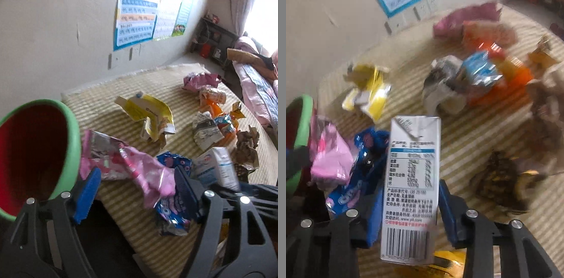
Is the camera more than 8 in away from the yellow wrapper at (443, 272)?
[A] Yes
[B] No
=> [B] No
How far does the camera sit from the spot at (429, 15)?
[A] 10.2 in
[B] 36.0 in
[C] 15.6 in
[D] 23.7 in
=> [D] 23.7 in
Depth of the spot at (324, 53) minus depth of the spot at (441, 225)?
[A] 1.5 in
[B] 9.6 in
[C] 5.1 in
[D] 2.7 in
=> [B] 9.6 in
